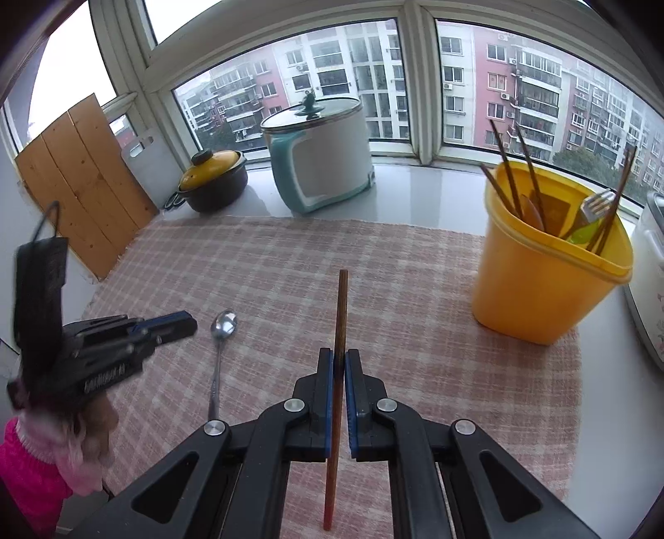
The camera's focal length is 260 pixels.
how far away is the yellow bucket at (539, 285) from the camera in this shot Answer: Depth: 14.6 cm.
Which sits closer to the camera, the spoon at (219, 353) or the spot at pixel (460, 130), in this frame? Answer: The spoon at (219, 353), it seems.
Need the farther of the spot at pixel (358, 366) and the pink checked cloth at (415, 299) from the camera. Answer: The pink checked cloth at (415, 299), by depth.
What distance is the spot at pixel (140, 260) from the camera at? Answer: Maybe 46.1 cm.
